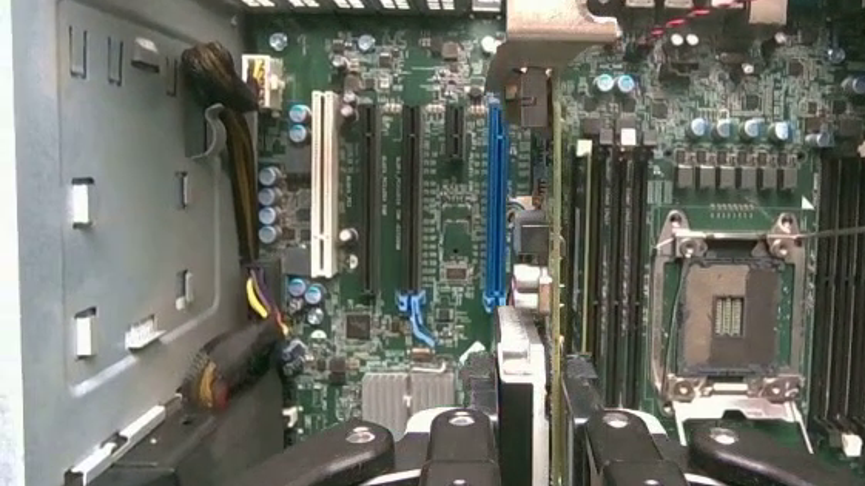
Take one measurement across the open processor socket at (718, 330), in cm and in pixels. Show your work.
Physical size ≈ 7.6 cm
Endpoints: (652, 330), (802, 330)
Apparent size = 802 - 652 = 150 px
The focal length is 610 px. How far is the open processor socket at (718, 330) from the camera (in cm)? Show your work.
Depth = focal length × physical size / apparent size = 610 × 7.6 / 150 = 30.9 cm
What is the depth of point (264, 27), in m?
0.289
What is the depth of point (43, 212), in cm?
15.8
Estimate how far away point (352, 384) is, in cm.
29.8
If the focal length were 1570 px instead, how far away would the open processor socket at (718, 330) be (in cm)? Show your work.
Depth = focal length × physical size / apparent size = 1570 × 7.6 / 150 = 79.5 cm
